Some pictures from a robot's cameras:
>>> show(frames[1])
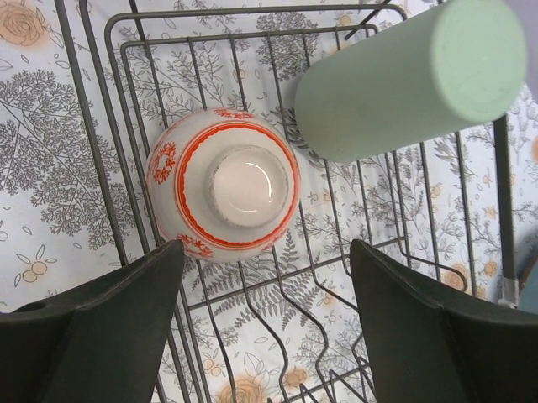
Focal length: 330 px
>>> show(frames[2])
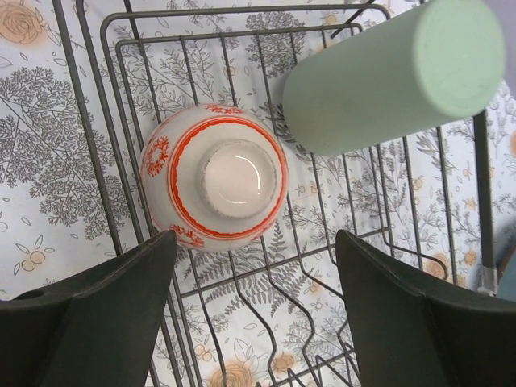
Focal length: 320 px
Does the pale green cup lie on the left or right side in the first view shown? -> right
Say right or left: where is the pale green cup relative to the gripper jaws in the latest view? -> right
